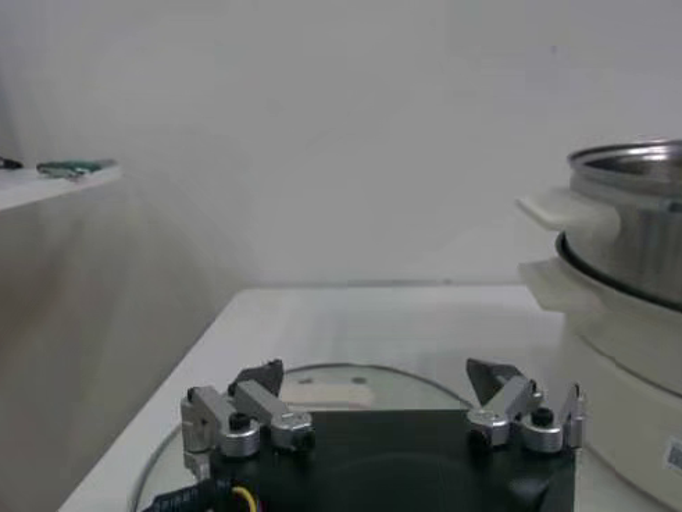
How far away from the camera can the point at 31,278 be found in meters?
0.78

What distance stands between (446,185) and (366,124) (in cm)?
14.4

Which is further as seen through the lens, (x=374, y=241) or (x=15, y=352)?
(x=15, y=352)

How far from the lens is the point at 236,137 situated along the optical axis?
671 mm

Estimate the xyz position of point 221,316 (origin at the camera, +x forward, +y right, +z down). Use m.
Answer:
(0.636, -0.165, 0.084)

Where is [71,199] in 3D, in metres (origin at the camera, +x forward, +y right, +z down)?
(0.731, -0.427, -0.089)

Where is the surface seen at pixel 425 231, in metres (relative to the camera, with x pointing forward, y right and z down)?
(0.679, 0.127, -0.036)

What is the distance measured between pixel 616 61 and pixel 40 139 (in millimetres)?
830

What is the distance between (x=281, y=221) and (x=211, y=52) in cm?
25.5

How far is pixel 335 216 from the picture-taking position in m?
0.69

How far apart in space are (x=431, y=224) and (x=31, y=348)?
2.413 feet

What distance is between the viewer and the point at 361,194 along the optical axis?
2.211 feet

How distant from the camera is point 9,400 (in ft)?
2.84

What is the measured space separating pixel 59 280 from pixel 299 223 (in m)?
0.43

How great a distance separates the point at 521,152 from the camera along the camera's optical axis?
629 millimetres

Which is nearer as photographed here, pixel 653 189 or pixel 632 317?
pixel 653 189

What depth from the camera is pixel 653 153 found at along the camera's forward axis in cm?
41.1

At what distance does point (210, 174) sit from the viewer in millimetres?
692

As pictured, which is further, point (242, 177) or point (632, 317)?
point (242, 177)

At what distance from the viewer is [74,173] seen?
0.50m

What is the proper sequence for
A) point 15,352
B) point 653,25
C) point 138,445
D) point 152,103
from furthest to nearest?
1. point 15,352
2. point 152,103
3. point 653,25
4. point 138,445

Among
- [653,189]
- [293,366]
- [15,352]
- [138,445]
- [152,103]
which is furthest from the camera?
[15,352]

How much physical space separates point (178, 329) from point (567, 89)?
0.69 metres
